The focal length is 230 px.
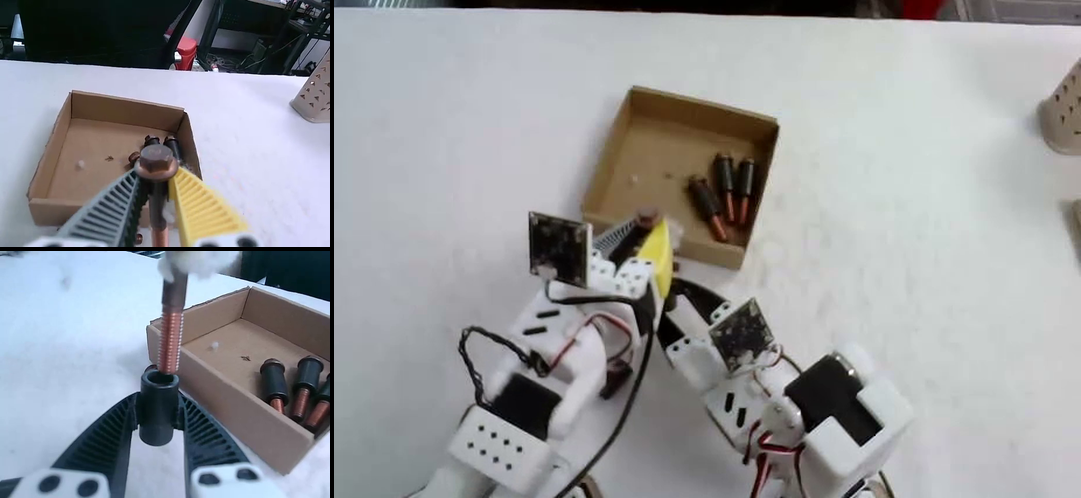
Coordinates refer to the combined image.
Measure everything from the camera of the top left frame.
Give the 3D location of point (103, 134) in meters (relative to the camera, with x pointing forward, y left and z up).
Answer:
(0.335, 0.081, -0.020)

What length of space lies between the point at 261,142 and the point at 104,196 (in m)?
0.35

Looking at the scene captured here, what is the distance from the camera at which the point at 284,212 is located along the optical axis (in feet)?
0.99

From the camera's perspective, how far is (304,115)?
0.48 m

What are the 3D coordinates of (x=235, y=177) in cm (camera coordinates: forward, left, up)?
(32.4, -10.3, -7.9)

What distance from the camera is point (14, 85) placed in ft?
1.21

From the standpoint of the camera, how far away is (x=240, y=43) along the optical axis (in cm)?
228.1

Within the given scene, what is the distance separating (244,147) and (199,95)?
134 mm

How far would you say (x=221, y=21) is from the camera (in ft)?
6.48

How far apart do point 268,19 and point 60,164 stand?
2.25m

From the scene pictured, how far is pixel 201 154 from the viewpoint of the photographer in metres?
0.34

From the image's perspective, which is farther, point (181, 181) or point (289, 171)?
point (289, 171)

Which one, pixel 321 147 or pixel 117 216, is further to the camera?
pixel 321 147

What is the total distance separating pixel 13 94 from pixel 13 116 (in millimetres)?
46

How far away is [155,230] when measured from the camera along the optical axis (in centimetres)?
13.9

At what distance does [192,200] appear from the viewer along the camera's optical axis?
9.8 centimetres

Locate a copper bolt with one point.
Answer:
[158, 170]

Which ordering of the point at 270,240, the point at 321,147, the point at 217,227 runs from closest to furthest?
the point at 217,227 < the point at 270,240 < the point at 321,147
